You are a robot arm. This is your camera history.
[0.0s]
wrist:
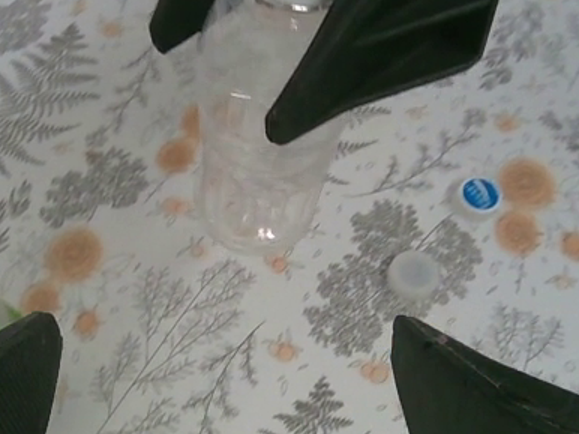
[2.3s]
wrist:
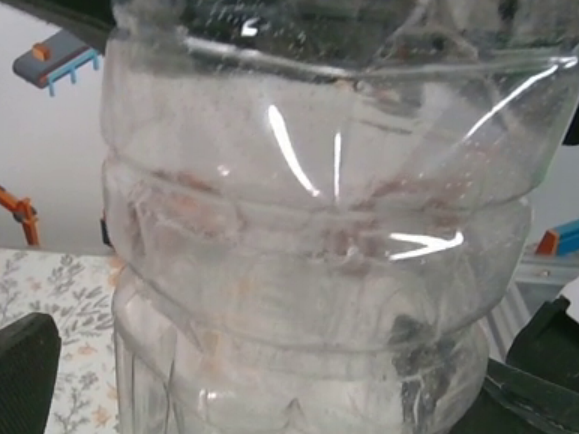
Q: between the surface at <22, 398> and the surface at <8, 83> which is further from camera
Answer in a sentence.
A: Of the surface at <22, 398> and the surface at <8, 83>, the one with the larger depth is the surface at <8, 83>.
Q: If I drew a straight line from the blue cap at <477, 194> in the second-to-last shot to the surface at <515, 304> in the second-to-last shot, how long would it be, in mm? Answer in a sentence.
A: The direct distance between the blue cap at <477, 194> in the second-to-last shot and the surface at <515, 304> in the second-to-last shot works out to 77 millimetres.
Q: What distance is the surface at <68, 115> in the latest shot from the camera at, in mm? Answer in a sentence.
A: The surface at <68, 115> in the latest shot is at a depth of 693 millimetres.
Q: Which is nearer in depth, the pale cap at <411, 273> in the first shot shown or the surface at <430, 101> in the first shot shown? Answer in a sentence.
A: Of the pale cap at <411, 273> in the first shot shown and the surface at <430, 101> in the first shot shown, nearest the camera position is the pale cap at <411, 273> in the first shot shown.
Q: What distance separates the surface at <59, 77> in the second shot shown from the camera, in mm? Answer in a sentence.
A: From the look of it, the surface at <59, 77> in the second shot shown is 670 millimetres from the camera.
